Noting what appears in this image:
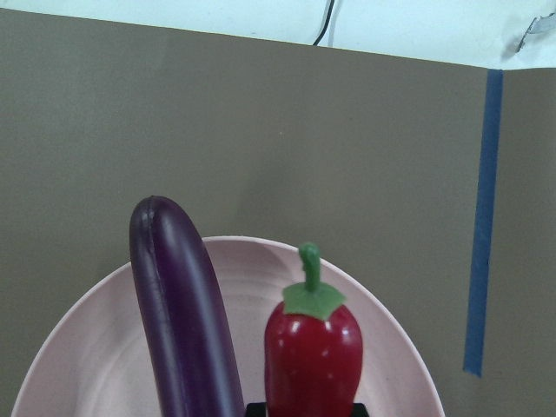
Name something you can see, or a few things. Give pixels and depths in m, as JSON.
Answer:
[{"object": "chili", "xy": [313, 347], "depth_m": 0.140}]

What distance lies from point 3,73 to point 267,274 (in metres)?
0.26

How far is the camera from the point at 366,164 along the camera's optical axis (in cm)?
26.5

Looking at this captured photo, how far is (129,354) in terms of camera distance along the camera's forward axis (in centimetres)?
23.6

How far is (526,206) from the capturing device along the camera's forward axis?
0.25m

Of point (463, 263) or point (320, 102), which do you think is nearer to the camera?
point (463, 263)

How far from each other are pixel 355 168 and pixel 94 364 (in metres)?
0.20

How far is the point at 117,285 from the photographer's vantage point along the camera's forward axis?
227 mm

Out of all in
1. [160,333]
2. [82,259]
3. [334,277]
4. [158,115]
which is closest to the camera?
[160,333]

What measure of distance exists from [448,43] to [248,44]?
7.75 inches

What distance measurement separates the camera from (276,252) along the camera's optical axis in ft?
0.74

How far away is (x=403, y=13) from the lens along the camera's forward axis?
1.255 feet

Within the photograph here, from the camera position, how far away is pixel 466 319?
0.781ft

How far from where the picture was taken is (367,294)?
0.21m

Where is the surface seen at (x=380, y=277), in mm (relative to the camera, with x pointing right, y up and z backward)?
(63, -41, -248)

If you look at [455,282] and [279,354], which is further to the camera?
[455,282]

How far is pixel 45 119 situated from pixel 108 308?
0.15 meters

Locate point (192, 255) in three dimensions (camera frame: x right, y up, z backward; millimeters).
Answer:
(-40, -21, -186)
